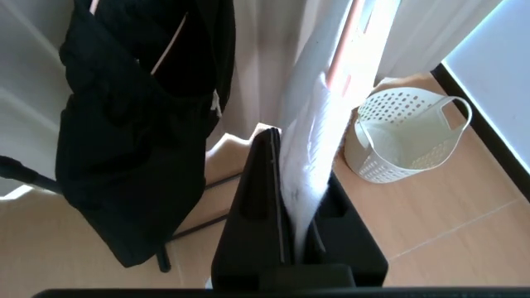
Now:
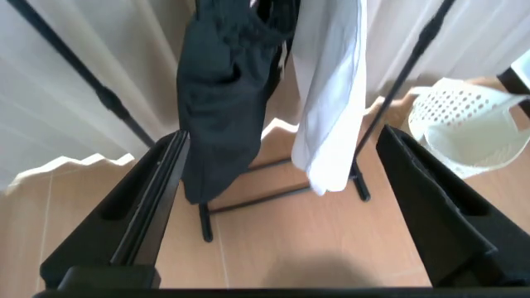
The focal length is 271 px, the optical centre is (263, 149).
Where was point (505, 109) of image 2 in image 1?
[438, 108]
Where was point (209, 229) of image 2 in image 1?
[166, 259]
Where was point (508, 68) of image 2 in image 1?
[439, 64]
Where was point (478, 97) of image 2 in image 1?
[415, 97]
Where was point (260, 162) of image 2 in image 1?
[213, 179]
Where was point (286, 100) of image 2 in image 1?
[234, 113]
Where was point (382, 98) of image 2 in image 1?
hidden
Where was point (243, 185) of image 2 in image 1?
[197, 205]
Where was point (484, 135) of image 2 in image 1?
[423, 132]
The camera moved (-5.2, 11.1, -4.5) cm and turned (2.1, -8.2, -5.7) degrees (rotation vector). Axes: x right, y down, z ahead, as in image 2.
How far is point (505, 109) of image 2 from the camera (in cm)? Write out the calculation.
Match in image 1: (438, 108)
Lens distortion: small
Corrected for the turn = (438, 108) rotated by (-2.1, 8.2, 5.7) degrees = (501, 136)
Shift in y = 136 - 109 = 27 px
Pixels from centre = 136 - 149 = -13 px
Depth = (focal length * move down - pixels from centre * move ahead) / shift = (271 * 11.1 - (-13) * (-4.5)) / 27 = (3008.1 - 58.5) / 27 = 2949.6 / 27 = 109.2 cm
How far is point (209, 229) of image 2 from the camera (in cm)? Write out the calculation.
Match in image 1: (166, 259)
Lens distortion: small
Corrected for the turn = (166, 259) rotated by (-2.1, 8.2, 5.7) degrees = (196, 258)
Shift in y = 258 - 229 = 29 px
Pixels from centre = 258 - 149 = 109 px
Depth = (focal length * move down - pixels from centre * move ahead) / shift = (271 * 11.1 - 109 * (-4.5)) / 29 = (3008.1 - (-490.5)) / 29 = 3498.6 / 29 = 120.6 cm
